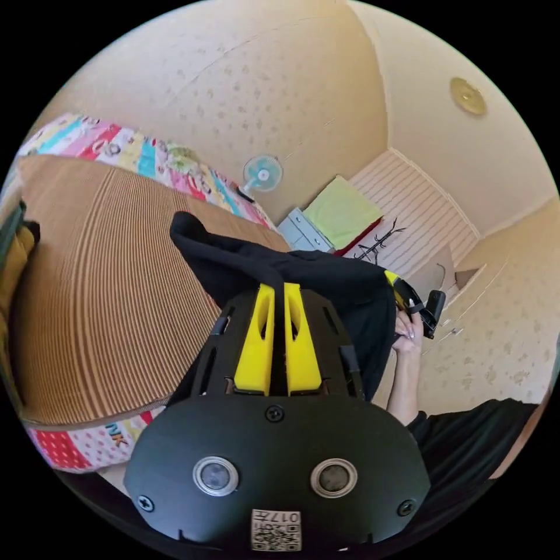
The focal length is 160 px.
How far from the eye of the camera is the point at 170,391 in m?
0.219

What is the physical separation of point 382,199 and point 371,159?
0.900 m

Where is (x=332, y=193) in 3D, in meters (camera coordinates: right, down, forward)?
(0.839, -1.534, 2.393)

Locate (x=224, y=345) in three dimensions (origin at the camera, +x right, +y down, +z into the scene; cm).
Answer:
(-2.8, 2.9, 7.5)

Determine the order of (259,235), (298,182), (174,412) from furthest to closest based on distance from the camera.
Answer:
(298,182)
(259,235)
(174,412)

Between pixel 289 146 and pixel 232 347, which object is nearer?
pixel 232 347

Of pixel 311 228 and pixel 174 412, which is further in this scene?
pixel 311 228

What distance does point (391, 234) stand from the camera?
7.410ft

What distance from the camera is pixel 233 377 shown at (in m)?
0.062

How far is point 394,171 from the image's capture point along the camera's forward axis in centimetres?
219.4

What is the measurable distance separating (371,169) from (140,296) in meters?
3.731

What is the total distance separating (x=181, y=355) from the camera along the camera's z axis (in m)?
0.287

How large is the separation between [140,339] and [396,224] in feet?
10.487

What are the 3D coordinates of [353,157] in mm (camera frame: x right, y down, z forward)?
(1203, -2170, 2121)

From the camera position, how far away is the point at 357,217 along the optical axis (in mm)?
2226

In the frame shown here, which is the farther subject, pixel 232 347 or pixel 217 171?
pixel 217 171

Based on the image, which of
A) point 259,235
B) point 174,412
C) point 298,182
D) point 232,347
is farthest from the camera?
point 298,182

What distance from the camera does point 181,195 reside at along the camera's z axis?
661 mm

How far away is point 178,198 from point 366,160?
3311 millimetres

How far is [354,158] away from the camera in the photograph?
2149 millimetres

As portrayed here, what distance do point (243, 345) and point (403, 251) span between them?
3.000 metres

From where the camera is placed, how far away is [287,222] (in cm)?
250.5

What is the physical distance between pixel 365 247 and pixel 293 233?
116.5cm
